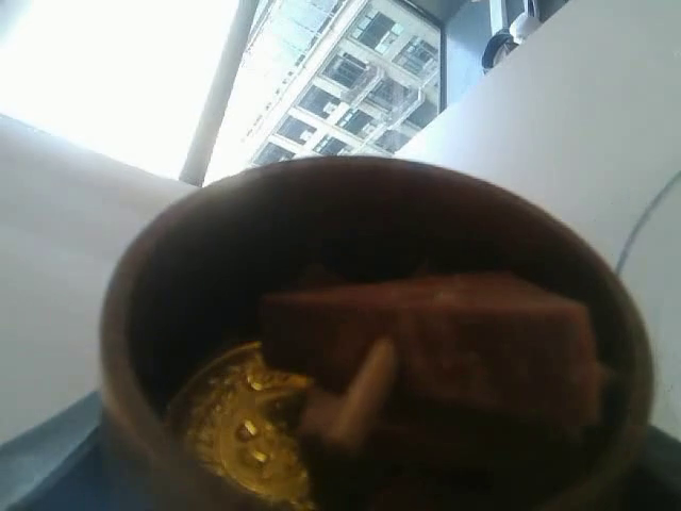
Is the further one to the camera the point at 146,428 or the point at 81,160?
the point at 81,160

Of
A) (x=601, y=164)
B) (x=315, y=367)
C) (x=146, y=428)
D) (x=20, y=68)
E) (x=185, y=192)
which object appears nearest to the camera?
(x=146, y=428)

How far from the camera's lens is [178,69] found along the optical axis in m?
1.265

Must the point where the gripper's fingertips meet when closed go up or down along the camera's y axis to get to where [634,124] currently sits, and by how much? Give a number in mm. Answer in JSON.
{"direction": "up", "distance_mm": 99}

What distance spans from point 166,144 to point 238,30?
41.8cm

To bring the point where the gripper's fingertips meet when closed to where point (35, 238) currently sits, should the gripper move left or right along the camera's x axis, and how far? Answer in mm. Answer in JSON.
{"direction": "left", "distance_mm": 280}

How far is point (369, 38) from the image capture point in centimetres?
234.6

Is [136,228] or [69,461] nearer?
[69,461]

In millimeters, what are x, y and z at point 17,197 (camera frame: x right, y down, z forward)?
(-300, -32, 494)

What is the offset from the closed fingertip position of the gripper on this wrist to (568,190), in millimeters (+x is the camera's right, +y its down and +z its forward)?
(153, -60, 237)

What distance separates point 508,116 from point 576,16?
89 millimetres

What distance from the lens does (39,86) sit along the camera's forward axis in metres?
1.042

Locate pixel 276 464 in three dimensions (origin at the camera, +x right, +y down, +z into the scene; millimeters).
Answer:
(-8, 31, 70)

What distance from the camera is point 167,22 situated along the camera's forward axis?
1319mm

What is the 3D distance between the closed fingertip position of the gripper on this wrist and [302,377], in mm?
26

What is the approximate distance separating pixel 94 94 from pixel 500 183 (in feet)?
3.194

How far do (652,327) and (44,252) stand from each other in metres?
0.481

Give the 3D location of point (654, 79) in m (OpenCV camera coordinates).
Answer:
(0.195, -0.094, 0.326)

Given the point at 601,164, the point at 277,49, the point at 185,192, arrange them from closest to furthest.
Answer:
the point at 601,164 → the point at 185,192 → the point at 277,49

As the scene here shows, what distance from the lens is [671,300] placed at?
26.9 cm

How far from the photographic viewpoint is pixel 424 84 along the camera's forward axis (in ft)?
7.475

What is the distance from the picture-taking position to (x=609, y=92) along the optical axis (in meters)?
0.355

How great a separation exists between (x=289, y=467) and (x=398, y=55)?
2.463 m

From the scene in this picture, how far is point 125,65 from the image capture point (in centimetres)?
118.6

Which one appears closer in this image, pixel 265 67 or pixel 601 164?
pixel 601 164

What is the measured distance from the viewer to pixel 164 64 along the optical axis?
125.2cm

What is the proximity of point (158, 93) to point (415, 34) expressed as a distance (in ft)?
4.639
